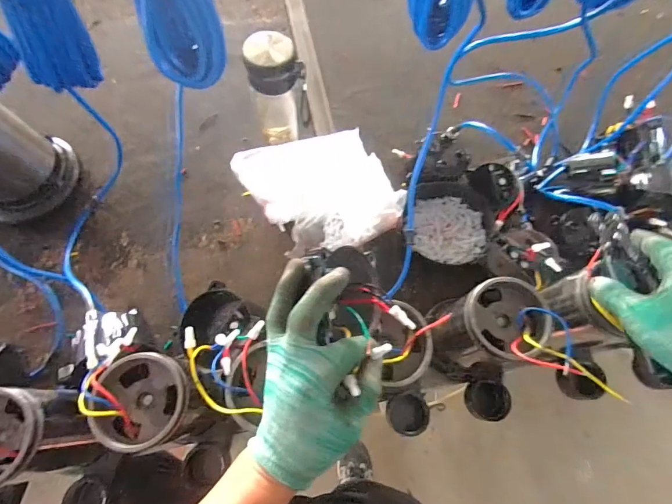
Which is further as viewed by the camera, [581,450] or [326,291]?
[581,450]

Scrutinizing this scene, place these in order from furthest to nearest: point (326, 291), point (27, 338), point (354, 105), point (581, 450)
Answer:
point (581, 450) → point (354, 105) → point (27, 338) → point (326, 291)

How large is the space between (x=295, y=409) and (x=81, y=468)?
1.198 feet

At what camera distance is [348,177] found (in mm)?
620

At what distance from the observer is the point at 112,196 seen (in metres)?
0.637

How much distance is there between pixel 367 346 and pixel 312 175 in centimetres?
36.6

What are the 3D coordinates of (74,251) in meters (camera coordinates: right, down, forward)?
(-0.412, -0.002, 0.601)

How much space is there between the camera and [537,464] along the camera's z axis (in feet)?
3.855

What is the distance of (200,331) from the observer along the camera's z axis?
0.453 metres

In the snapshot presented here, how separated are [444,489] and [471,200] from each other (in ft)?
3.255

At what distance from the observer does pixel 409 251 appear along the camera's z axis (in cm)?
57.6

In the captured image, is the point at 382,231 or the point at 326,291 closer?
the point at 326,291

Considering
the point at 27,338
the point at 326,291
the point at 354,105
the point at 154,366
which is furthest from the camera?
the point at 354,105

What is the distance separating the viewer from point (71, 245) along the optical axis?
0.598m

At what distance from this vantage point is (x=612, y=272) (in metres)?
0.398

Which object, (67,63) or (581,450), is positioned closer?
(67,63)

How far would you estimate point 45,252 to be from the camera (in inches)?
23.32

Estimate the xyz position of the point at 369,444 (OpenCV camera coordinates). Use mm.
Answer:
(105, 611, 1213)

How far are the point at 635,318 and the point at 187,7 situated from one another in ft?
1.523

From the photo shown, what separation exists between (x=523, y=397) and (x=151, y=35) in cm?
135.3

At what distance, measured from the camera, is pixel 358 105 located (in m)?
0.726

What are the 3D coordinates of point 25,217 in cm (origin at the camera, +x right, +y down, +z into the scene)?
(-47.5, -5.3, 58.4)

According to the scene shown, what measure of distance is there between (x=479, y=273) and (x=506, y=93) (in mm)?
389
